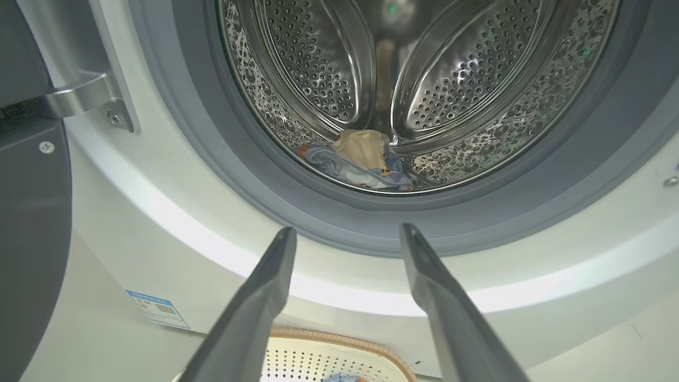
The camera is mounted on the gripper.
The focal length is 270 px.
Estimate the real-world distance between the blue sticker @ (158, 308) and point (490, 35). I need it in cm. roughly 64.6 cm
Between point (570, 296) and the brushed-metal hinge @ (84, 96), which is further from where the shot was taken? point (570, 296)
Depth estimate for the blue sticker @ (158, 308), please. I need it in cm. roughly 36.6 cm
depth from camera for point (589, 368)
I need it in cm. roughly 50.0 cm
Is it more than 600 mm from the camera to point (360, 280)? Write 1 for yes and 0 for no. 0
